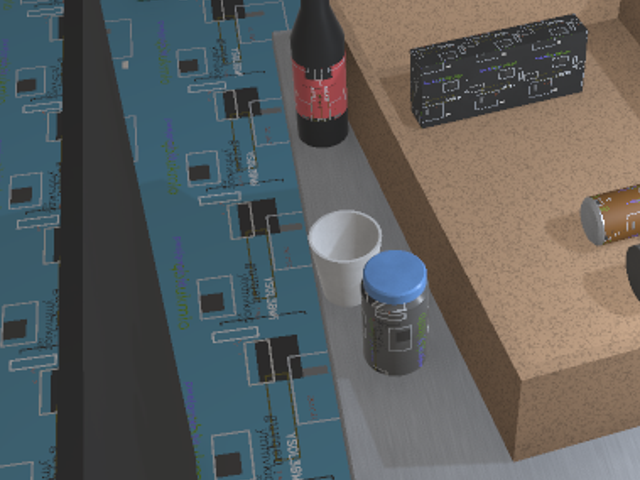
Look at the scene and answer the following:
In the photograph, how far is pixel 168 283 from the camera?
257.7cm

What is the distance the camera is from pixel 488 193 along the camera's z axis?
1.389m

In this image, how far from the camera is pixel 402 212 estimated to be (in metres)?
1.333

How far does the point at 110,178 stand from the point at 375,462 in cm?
47.4

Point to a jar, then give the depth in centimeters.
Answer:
(395, 313), 114.7 centimeters

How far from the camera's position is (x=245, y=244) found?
2.644 metres

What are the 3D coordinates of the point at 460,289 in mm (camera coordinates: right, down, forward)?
(132, 47, 1181)

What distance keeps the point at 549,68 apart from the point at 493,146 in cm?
11.7

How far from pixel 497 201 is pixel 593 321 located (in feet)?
0.637

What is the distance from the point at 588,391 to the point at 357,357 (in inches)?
9.62

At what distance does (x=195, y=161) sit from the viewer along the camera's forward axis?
9.303ft

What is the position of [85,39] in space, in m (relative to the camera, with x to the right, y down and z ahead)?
(-0.249, -0.213, 1.340)

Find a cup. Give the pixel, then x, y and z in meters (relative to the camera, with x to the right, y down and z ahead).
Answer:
(343, 244), at (0.024, 0.004, 1.297)

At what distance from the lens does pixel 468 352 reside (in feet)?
3.955

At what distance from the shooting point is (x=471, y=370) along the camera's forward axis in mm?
1210

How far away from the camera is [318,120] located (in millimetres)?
1432
